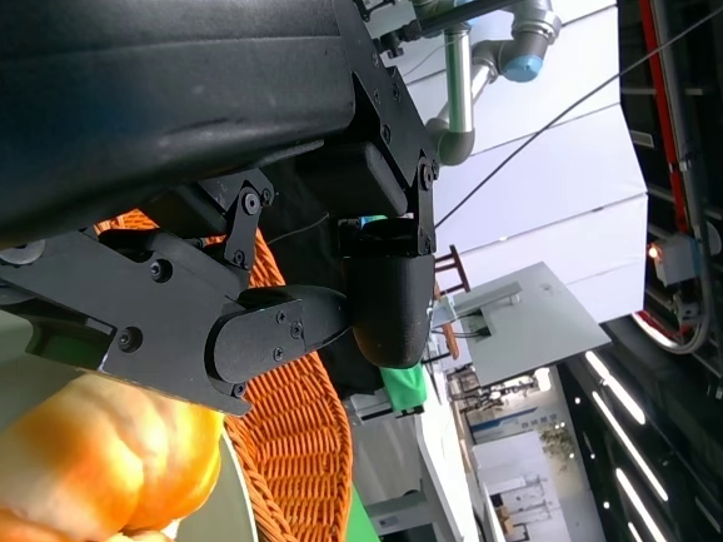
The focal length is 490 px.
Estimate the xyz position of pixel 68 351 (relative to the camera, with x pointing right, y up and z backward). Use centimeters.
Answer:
(-5.7, -1.6, -9.5)

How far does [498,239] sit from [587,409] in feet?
12.474

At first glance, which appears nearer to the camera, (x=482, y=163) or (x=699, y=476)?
(x=482, y=163)

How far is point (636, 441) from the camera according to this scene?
197.13 inches

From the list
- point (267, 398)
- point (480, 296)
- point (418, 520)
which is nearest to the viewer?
point (267, 398)

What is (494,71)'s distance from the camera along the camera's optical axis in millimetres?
1658

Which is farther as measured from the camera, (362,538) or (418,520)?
(418,520)

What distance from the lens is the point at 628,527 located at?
5139 millimetres

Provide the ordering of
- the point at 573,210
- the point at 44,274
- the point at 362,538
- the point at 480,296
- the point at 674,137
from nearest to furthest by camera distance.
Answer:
the point at 44,274 → the point at 362,538 → the point at 480,296 → the point at 573,210 → the point at 674,137

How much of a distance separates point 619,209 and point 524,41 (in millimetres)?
895

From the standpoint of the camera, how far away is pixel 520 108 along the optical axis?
199.0 centimetres

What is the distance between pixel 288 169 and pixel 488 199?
140.8 centimetres

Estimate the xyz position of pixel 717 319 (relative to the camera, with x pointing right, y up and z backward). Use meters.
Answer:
(2.891, -0.396, -3.916)

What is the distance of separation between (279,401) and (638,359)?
537.3 centimetres

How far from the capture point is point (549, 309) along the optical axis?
1.465m

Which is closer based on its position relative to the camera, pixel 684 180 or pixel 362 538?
pixel 362 538

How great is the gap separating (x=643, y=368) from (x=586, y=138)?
12.337ft

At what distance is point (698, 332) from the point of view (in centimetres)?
413.8

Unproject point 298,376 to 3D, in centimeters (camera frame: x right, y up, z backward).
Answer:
(-5.8, -9.6, -45.3)

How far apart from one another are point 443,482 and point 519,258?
4.264 feet

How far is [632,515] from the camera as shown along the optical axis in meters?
5.109

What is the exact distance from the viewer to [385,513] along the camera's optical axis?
4.010 ft

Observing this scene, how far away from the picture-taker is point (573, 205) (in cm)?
207.0
